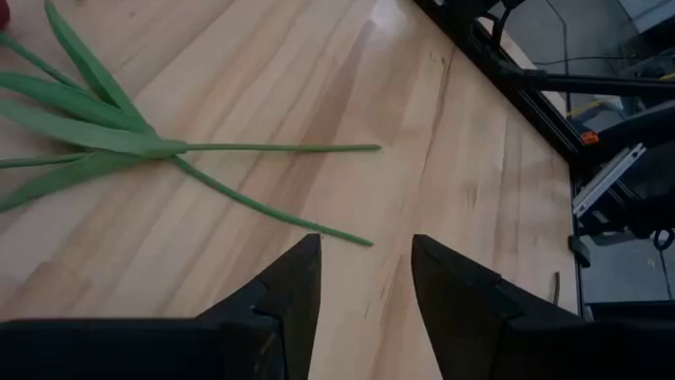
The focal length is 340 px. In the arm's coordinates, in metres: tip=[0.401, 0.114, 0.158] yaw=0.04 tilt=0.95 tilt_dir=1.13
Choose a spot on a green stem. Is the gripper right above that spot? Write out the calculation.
Green stem: at (270, 211)
Going straight down, the gripper lands at: (227, 309)
Gap right in the picture: about 0.021 m
Gap up in the picture: about 0.074 m
Picture right, in the arm's axes = (cos(yaw), sin(yaw)) = (cos(0.04), sin(0.04)) = (0.999, 0.040)
Picture up, in the arm's axes = (-sin(yaw), cos(yaw)) = (-0.040, 0.999)
Move = gap right * picture right + gap up * picture up = 0.021 * (0.999, 0.040) + 0.074 * (-0.040, 0.999) = (0.018, 0.075) m
New position = tip + move = (0.401, 0.114) + (0.018, 0.075) = (0.419, 0.189) m
Length of the move = sqrt(0.018^2 + 0.075^2) = 0.077 m
Lined up (within 0.02 m)? 0.077 >= 0.02, so no
